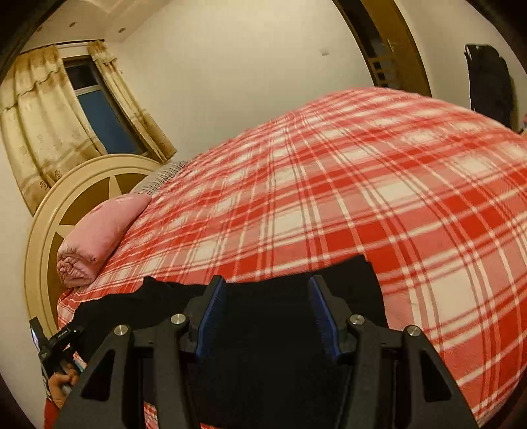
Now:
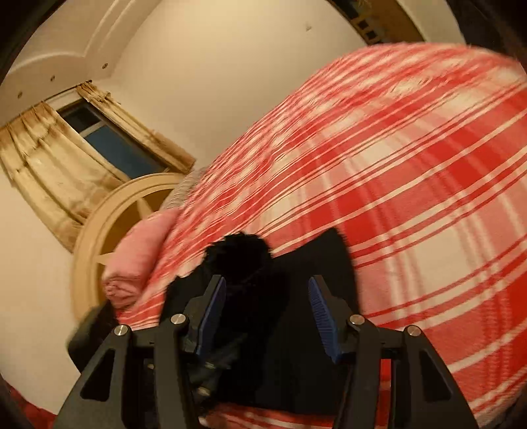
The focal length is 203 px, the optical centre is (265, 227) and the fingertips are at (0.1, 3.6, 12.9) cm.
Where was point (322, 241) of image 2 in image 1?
[349, 266]
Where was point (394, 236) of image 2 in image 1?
[415, 270]
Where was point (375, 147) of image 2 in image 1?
[393, 186]
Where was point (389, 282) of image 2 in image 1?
[411, 310]
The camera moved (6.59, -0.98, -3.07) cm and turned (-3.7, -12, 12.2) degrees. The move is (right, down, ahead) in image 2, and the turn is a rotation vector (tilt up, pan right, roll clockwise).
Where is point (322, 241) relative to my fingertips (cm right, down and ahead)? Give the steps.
Same point in image 1: (349, 266)
Lens distortion: small
Corrected for the turn = (349, 266) rotated by (3.7, 12, -12.2) degrees = (409, 231)
Shift in x = 409 - 322 = 87 px
Pixels from centre = 409 - 265 = 144 px
Depth = (focal length × move right - pixels from centre × move ahead) / shift = (203 × 6.59 - 144 × (-3.07)) / 87 = (1337.77 - (-442.08)) / 87 = 1779.85 / 87 = 20.5 cm
Right of the camera ≈ 5.9 cm
Down from the camera ≈ 1.5 cm
Offset = (right, down, depth) - fingertips = (5.9, 1.5, 20.5) - (0.1, 3.6, 12.9) = (5.8, -2.1, 7.6) cm
Would closing now pinch that exact spot? no
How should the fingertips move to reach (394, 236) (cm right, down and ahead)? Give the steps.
Same point in image 1: (415, 270)
Lens distortion: too large to triangulate
Depth ≈ 15.2 cm
Right of the camera ≈ 11.3 cm
Down from the camera ≈ 0.8 cm
Offset = (right, down, depth) - fingertips = (11.3, 0.8, 15.2) - (0.1, 3.6, 12.9) = (11.2, -2.8, 2.3) cm
Would closing now pinch that exact spot? no
